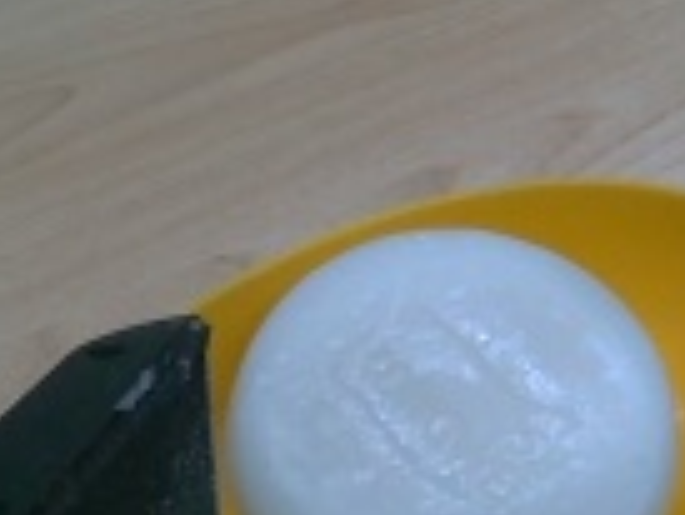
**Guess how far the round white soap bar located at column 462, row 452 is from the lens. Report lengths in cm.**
14.5 centimeters

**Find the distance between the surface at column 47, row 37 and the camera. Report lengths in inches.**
10.9 inches

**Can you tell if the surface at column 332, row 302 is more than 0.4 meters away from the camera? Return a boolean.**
false

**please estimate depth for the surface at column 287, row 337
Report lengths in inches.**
6.2 inches

